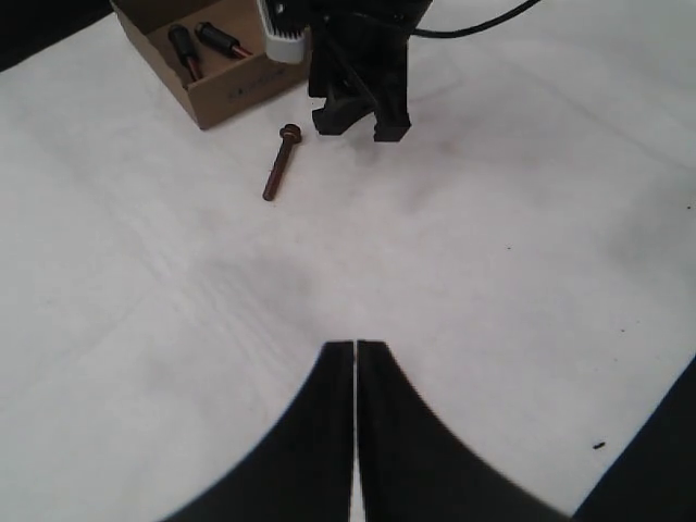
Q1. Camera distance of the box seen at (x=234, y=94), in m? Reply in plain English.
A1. In camera coordinates, the box seen at (x=234, y=94) has a depth of 0.453 meters.

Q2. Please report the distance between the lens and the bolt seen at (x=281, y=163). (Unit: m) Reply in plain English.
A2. Measured from the camera, the bolt seen at (x=281, y=163) is 0.439 meters away.

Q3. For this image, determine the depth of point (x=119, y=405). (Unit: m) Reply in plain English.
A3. The z-distance from the camera to point (x=119, y=405) is 0.359 meters.

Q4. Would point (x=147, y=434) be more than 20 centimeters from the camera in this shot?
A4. Yes

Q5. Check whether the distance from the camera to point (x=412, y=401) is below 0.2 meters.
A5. Yes

